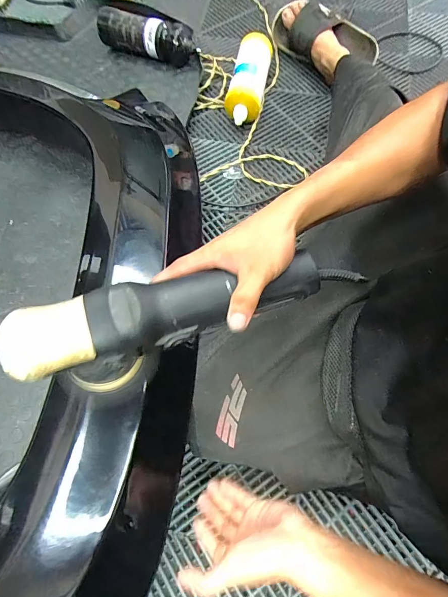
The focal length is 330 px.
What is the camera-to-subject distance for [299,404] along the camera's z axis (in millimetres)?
435

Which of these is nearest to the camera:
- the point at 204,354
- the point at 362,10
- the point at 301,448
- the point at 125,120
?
the point at 301,448

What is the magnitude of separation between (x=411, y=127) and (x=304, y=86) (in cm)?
62.4

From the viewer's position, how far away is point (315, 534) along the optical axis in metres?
0.32

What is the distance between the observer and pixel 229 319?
0.30 m

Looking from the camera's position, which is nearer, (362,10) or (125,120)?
(125,120)

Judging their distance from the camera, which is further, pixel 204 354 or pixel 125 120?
pixel 125 120

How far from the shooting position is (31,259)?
26.65 inches

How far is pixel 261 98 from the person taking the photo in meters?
0.82

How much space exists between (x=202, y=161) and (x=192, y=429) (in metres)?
0.59

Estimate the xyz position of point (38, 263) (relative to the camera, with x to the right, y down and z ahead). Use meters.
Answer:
(-0.366, -0.068, 0.670)

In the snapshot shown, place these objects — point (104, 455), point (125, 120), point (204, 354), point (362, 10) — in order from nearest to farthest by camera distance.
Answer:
point (104, 455)
point (204, 354)
point (125, 120)
point (362, 10)

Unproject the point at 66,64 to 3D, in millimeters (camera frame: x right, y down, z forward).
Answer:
(-425, -633, 925)

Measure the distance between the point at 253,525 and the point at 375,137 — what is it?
449 millimetres

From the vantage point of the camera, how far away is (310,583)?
28.7 cm

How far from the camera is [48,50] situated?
923 mm

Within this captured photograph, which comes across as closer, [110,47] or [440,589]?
[440,589]

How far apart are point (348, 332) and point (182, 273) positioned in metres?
0.23

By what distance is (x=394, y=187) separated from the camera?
1.120ft

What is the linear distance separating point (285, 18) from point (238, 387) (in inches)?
34.81

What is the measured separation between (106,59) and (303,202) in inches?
34.08

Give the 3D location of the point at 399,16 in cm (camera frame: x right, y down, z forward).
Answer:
(50.1, -79.9, 92.6)

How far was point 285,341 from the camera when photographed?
17.79 inches
